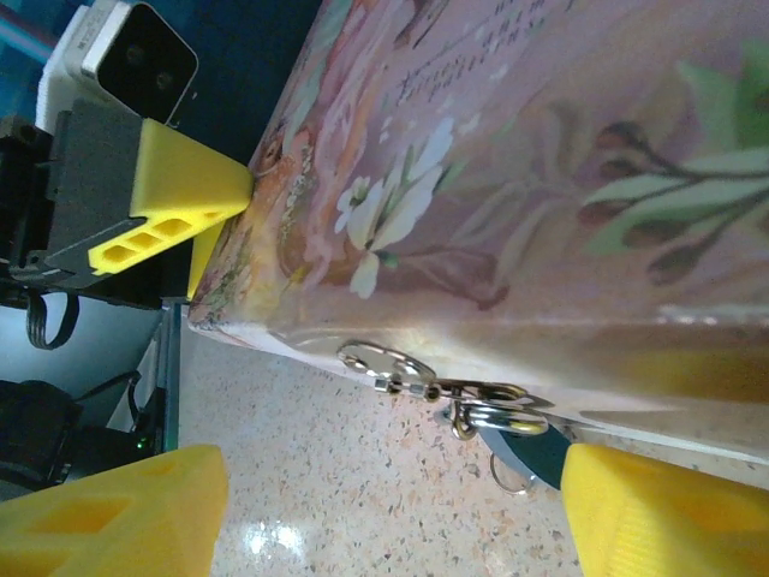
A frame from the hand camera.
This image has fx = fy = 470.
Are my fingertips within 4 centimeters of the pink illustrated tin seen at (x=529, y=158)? nope
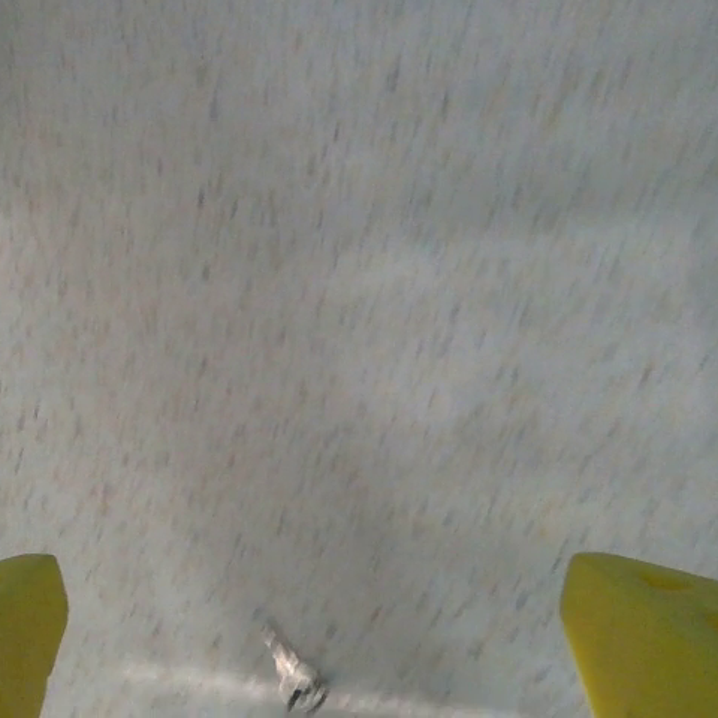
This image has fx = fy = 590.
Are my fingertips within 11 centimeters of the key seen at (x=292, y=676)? nope
